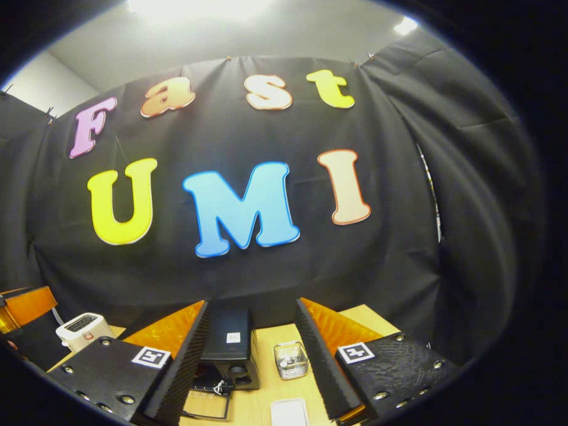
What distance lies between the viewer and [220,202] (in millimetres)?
611

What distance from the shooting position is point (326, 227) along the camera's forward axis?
680 millimetres

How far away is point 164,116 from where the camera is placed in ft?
1.868

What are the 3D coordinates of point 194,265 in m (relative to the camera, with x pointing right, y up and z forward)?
(-0.288, -0.195, 0.578)

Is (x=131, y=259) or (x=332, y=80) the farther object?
(x=332, y=80)

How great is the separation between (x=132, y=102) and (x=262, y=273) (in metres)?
0.951

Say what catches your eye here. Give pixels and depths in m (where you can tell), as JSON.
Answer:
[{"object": "small clear container", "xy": [290, 360]}, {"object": "oven", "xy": [230, 349], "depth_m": 0.292}, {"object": "table", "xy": [370, 321], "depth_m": 0.553}, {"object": "white tray", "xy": [289, 417]}]

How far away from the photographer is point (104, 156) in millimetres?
499

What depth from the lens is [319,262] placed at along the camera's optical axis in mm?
664

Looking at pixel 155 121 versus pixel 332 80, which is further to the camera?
pixel 332 80

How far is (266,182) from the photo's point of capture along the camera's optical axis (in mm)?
649

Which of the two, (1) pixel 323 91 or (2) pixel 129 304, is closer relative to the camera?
(2) pixel 129 304

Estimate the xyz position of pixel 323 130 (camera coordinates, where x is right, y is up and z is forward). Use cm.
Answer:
(16.7, 36.1, 71.1)

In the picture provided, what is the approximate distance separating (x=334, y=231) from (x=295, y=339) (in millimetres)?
434

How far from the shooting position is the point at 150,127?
554 millimetres

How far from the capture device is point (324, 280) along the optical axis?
0.659 m

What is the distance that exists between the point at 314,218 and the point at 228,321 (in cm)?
45.3

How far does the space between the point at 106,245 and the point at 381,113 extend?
4.286ft
